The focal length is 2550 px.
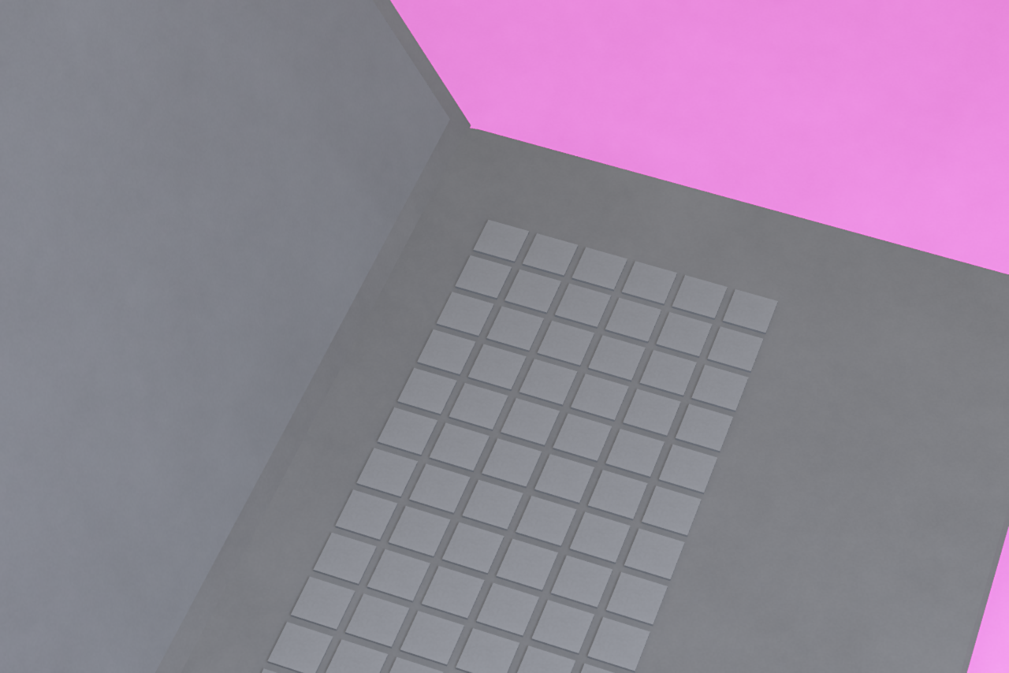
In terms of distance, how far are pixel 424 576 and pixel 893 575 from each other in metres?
0.15

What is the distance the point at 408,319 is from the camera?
90.8cm

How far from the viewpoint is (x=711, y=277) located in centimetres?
92.5

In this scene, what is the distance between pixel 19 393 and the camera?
764mm

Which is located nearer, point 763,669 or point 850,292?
point 763,669

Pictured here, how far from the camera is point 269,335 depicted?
86.2cm

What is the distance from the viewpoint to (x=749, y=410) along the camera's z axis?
885 mm

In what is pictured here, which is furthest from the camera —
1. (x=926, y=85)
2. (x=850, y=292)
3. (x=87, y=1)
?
(x=926, y=85)

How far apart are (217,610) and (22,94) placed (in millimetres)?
178

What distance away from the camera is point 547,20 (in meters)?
1.03

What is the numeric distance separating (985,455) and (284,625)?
248 millimetres

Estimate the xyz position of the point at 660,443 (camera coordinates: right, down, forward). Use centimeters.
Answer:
(5.3, 3.7, 87.3)

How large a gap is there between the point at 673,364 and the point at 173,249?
185 millimetres

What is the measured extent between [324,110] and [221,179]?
64mm

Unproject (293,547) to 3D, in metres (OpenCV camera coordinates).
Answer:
(-0.070, 0.070, 0.842)

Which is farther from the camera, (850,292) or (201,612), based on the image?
(850,292)

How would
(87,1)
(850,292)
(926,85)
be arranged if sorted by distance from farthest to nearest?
1. (926,85)
2. (850,292)
3. (87,1)

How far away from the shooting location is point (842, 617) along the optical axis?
2.722 feet

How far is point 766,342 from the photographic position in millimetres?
905

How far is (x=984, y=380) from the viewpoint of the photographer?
35.29 inches

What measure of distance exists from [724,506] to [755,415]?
4.1 centimetres

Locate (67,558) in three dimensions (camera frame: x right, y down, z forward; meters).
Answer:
(-0.133, 0.067, 0.773)

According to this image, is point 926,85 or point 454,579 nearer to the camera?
point 454,579
